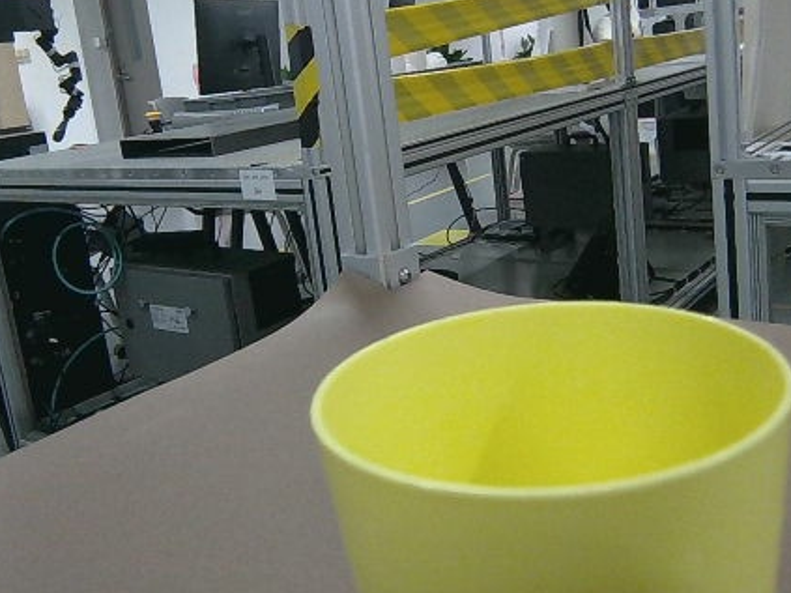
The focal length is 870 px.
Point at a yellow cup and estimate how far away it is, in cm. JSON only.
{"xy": [560, 472], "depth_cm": 17.9}
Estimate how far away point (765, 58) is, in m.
1.13
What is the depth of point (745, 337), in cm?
14.2
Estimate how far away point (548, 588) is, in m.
0.13
